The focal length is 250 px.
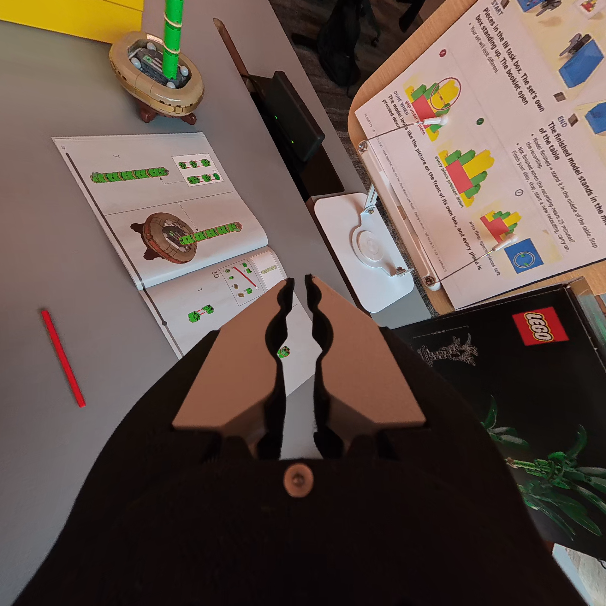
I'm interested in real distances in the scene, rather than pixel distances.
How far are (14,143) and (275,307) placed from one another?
1.194 ft

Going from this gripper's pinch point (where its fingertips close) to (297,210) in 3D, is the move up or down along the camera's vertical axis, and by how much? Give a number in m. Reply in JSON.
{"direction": "up", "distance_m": 0.142}

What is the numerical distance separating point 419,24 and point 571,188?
5047 millimetres

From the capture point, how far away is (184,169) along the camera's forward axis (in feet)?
1.140

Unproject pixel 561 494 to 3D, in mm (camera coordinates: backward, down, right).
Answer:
(-191, 144, 194)

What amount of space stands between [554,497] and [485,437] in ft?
0.759

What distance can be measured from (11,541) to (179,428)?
0.269 meters

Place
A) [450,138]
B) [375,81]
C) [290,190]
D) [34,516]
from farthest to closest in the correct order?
[290,190]
[375,81]
[450,138]
[34,516]

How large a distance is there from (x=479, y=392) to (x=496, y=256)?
15.6cm

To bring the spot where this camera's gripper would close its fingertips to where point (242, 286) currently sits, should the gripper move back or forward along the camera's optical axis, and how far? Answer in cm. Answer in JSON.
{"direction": "forward", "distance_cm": 18.2}

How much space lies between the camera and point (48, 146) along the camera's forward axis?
0.276 meters

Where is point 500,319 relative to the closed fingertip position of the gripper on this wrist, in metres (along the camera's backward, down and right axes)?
(-0.053, 0.027, 0.162)

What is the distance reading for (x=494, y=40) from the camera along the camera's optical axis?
25.3cm

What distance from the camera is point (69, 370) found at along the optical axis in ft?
0.757

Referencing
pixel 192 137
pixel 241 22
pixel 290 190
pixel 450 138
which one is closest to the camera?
pixel 450 138

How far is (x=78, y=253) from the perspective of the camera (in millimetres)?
262

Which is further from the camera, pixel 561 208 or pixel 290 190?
pixel 290 190

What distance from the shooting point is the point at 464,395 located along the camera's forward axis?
237 millimetres

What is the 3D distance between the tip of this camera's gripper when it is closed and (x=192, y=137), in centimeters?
34.9

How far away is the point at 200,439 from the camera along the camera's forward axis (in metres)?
0.061

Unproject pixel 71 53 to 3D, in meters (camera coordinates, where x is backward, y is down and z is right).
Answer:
(-0.317, -0.312, -0.289)

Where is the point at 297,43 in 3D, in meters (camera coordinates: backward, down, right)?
(-1.870, -1.912, -0.038)

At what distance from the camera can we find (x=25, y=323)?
228mm

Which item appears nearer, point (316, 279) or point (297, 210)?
point (316, 279)

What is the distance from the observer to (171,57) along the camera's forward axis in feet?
0.967

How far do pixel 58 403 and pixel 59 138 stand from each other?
28.4 cm

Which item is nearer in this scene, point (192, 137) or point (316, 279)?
point (316, 279)
